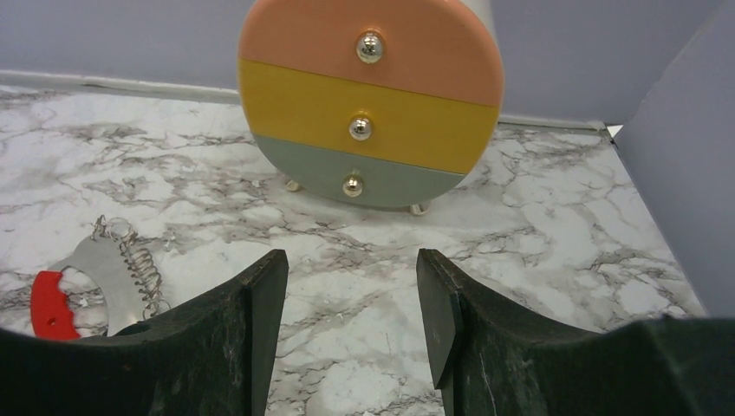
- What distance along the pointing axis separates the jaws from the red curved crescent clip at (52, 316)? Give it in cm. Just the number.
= 6.1
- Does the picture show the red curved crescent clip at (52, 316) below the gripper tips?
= yes
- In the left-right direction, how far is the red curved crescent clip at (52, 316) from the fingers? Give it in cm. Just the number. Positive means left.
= +27.6
